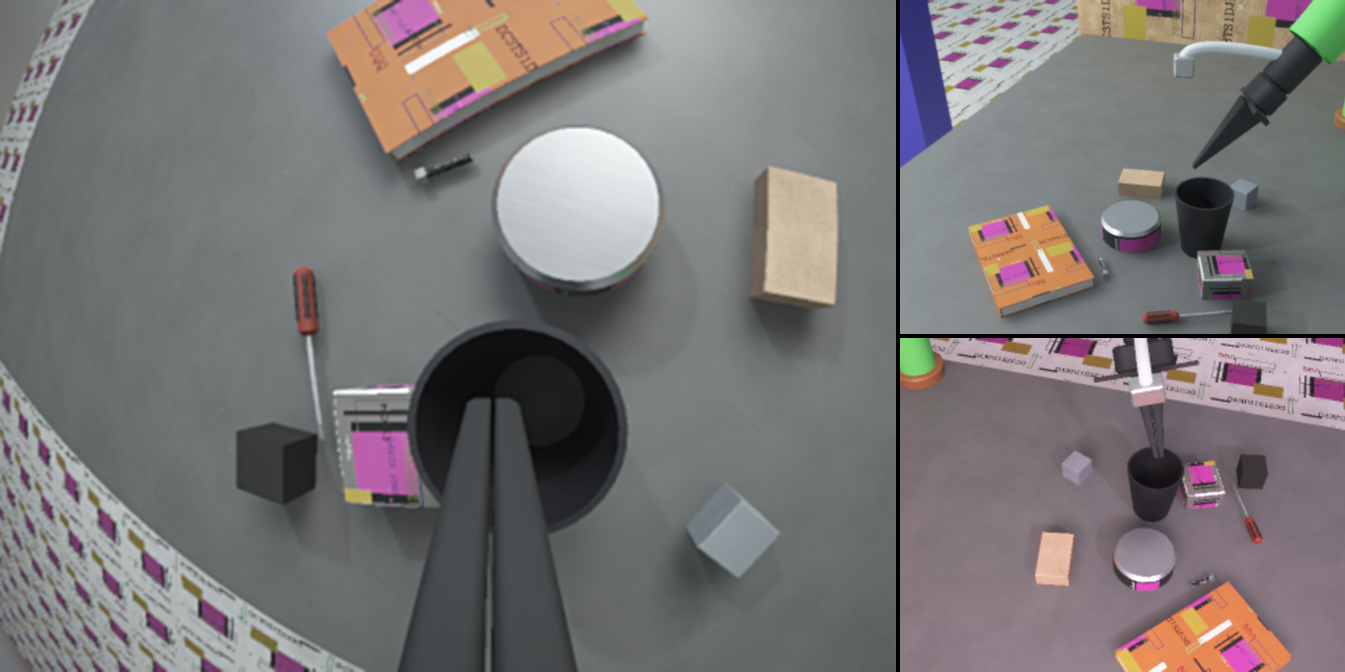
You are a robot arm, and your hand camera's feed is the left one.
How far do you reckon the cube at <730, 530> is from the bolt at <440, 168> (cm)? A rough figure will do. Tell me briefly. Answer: distance from the cube at <730, 530> to the bolt at <440, 168> is roughly 25cm
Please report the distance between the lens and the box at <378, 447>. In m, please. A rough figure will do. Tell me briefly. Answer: Along the camera's viewing axis, the box at <378, 447> is 0.23m out.
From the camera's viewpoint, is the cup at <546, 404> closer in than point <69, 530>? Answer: Yes
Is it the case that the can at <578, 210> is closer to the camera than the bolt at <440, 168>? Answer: Yes
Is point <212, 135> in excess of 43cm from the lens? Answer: No
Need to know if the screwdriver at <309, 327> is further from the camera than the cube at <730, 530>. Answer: Yes
